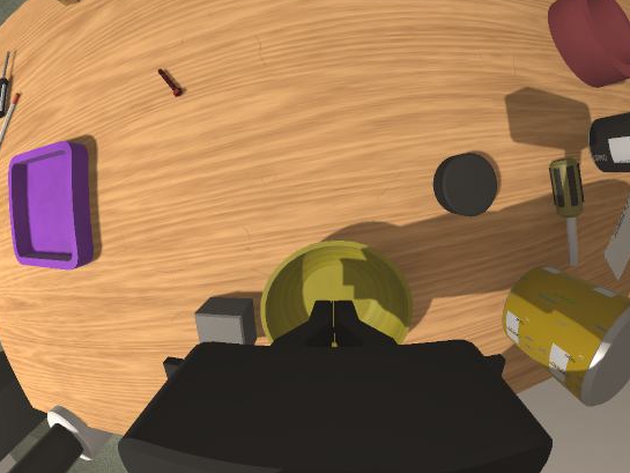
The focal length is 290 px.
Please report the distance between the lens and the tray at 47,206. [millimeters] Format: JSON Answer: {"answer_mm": 203}
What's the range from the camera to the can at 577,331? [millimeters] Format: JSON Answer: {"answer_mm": 119}
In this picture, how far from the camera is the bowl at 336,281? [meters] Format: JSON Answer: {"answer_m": 0.201}
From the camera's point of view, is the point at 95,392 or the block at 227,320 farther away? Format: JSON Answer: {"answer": "point at 95,392"}
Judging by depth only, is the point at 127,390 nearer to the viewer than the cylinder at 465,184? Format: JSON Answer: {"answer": false}
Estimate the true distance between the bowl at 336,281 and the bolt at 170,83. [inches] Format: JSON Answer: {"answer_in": 7.5}
